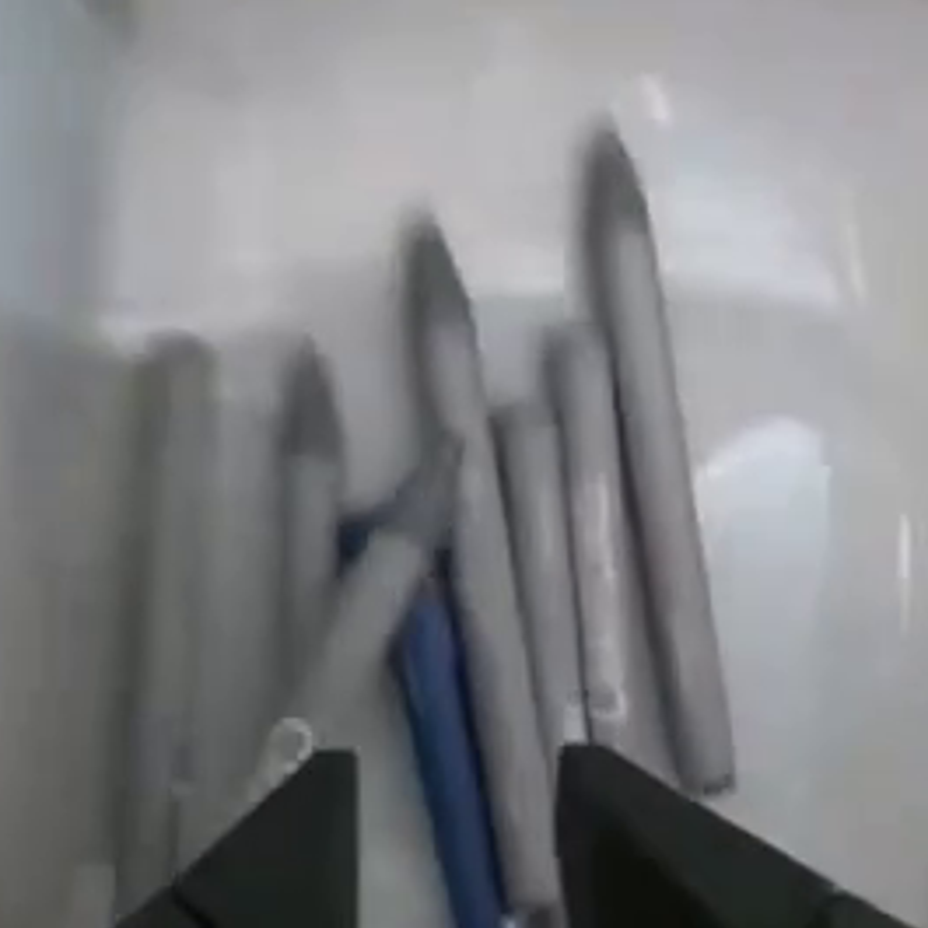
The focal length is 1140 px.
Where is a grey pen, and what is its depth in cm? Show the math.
Location: (614, 218)
Edges: (598, 136), (715, 790)
Apparent size = sqrt((715 - 598)^2 + (790 - 136)^2) = 664 px
True size: about 9.0 cm
Distance from the camera = focal length * true size / apparent size = 1140 * 9.0 / 664 = 15.5 cm
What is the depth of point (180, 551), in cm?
14.8
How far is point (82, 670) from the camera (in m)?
0.149
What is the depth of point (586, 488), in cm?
15.3
